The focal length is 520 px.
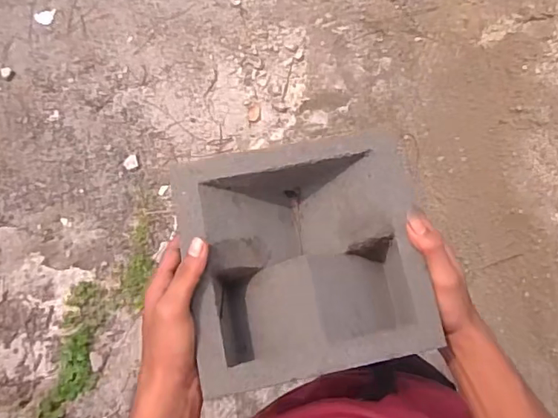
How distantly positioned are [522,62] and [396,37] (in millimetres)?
473

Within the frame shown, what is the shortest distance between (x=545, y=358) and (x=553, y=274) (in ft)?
0.698

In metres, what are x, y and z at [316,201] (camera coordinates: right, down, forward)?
(0.038, -0.007, 0.498)

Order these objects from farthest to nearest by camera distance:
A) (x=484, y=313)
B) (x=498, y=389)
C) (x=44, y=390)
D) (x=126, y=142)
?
(x=126, y=142) → (x=44, y=390) → (x=484, y=313) → (x=498, y=389)

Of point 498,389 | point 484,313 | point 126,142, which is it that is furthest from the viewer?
point 126,142

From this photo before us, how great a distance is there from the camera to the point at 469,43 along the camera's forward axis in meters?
1.758

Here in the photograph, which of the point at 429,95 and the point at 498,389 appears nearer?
the point at 498,389

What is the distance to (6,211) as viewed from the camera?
6.009 ft

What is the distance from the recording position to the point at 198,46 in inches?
79.44

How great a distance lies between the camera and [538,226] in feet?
4.333

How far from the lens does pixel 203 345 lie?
425mm

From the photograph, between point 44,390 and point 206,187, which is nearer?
point 206,187

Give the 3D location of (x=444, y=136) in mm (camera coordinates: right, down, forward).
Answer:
(539, -236, 1619)

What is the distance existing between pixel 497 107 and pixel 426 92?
0.851 feet

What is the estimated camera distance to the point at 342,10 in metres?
1.981

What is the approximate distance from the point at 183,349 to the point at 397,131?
4.660ft

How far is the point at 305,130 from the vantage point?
1.783m

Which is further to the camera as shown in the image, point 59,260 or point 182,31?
point 182,31

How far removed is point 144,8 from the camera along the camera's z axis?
2122 mm

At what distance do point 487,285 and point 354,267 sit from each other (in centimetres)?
104.5

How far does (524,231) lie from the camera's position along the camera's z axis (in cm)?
134.4

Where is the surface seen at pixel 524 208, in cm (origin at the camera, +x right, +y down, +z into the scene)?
(68.1, -0.2, 136.1)

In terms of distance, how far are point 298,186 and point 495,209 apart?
1.083m
